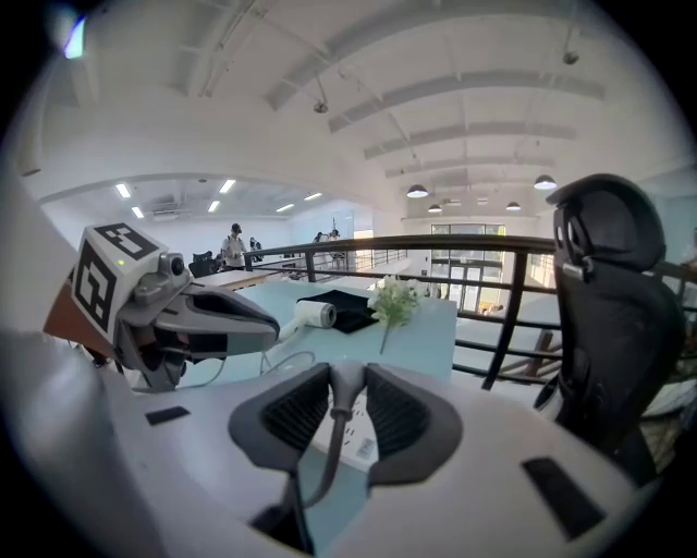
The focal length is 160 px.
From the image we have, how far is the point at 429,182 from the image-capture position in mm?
5093

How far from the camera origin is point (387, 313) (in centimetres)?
46.9

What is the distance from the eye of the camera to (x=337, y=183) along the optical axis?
3.587m

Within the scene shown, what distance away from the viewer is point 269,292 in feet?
2.889

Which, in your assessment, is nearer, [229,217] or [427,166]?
[427,166]

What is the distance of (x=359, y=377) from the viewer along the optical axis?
103mm

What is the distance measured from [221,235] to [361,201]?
16.203 ft

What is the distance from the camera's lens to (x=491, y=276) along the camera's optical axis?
521.4 centimetres

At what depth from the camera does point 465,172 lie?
4.156m

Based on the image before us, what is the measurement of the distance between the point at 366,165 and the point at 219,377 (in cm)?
541.5

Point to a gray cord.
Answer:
(334, 446)

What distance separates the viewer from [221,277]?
1.658m

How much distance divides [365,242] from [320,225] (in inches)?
205.91

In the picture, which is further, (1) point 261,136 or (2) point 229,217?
(2) point 229,217

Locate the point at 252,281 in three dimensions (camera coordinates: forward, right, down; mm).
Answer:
(1504, -992, 16)

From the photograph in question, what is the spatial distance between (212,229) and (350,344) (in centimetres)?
666.6

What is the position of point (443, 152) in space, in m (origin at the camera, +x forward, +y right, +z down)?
(3.505, 2.564, -3.548)
